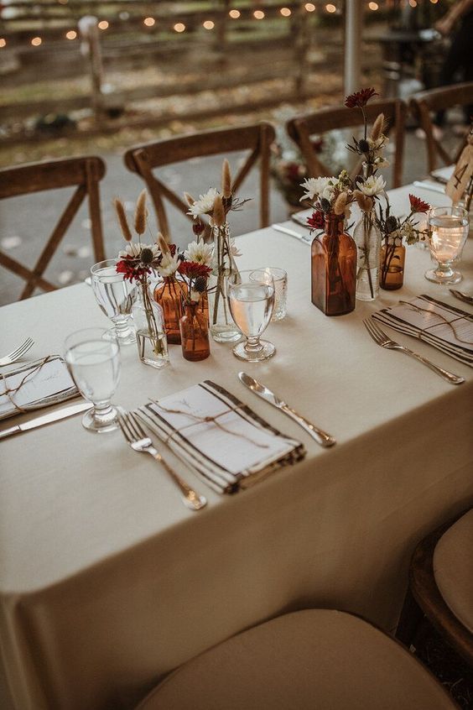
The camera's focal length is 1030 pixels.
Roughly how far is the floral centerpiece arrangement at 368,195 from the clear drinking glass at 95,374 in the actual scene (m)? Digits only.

0.54

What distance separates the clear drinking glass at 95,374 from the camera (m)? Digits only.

1.35

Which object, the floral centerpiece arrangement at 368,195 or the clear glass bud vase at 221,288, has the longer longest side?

floral centerpiece arrangement

